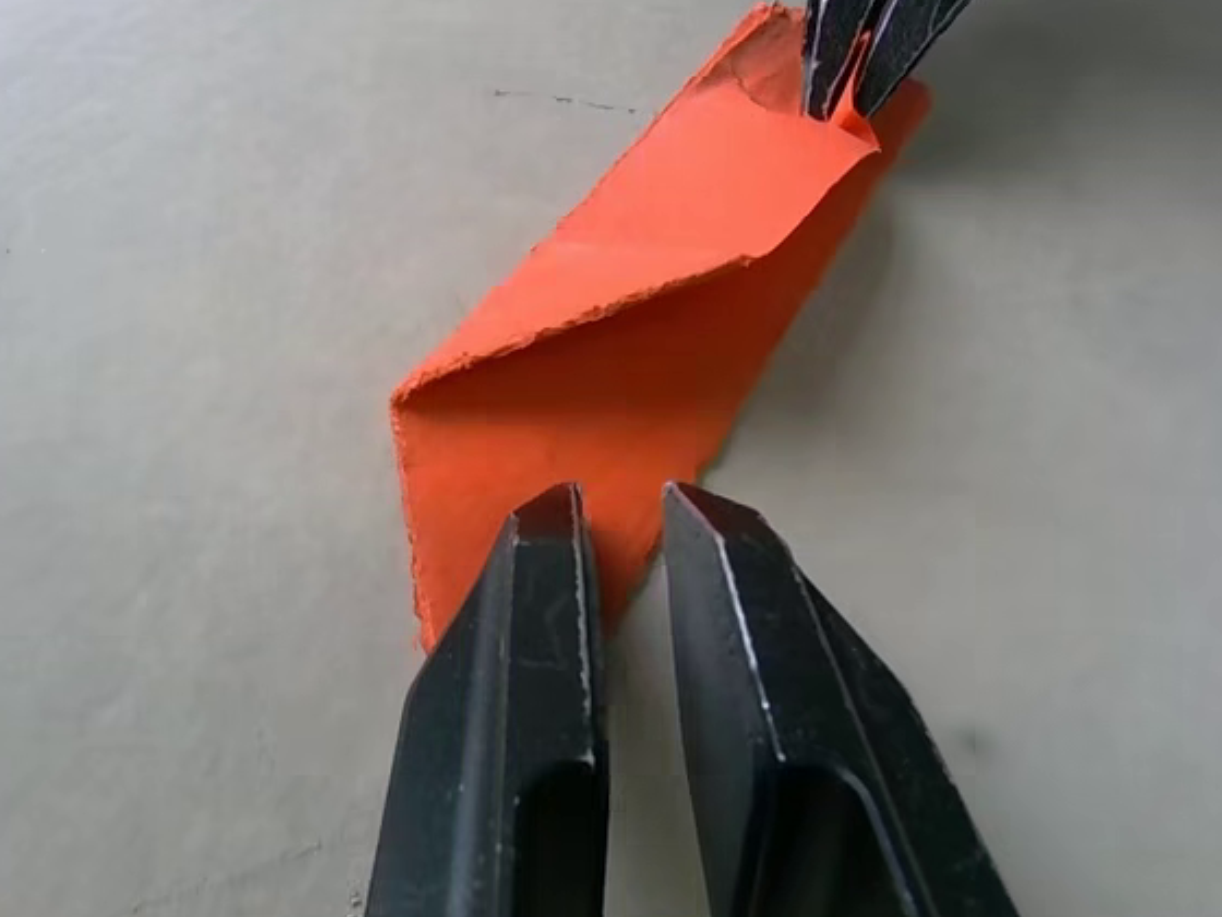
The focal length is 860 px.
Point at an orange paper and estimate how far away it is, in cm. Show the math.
Pixel: (603, 372)
Edge pixels: (515, 270), (738, 407)
Size in the image = sqrt((738 - 515)**2 + (407 - 270)**2) = 262 px
True size ~ 3.7 cm
Depth = focal length * true size / size in the image = 860 * 3.7 / 262 = 12.1 cm
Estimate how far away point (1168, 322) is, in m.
0.14
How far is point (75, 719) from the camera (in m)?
0.09
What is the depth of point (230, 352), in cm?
11.7
